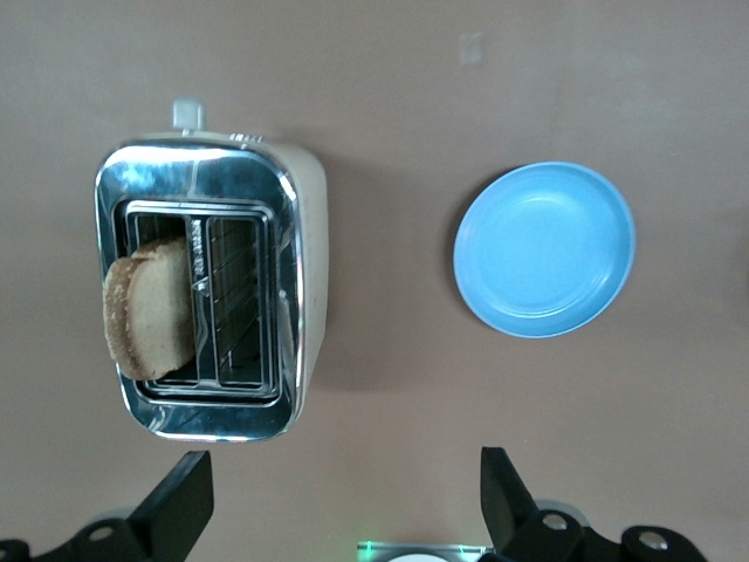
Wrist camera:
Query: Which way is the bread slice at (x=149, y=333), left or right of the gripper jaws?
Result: Left.
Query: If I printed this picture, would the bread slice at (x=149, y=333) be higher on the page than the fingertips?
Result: Yes.
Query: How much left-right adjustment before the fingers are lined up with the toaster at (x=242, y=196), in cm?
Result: Left 8.6 cm.
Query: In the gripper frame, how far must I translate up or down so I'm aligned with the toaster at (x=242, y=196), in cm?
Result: Up 11.2 cm.
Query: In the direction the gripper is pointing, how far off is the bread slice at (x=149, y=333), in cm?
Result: 16.3 cm.
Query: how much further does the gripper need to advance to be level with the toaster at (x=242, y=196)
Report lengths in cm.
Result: 16.6 cm.
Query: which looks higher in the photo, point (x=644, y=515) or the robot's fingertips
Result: The robot's fingertips.
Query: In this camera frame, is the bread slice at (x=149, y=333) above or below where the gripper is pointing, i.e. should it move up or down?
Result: Up.
